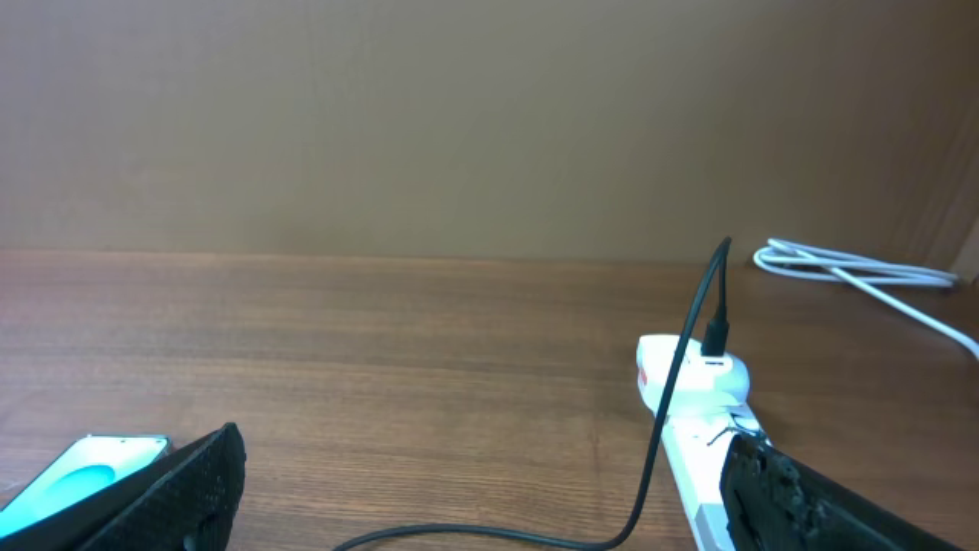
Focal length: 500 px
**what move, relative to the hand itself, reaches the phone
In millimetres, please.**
255 left, 175 down, 170 forward

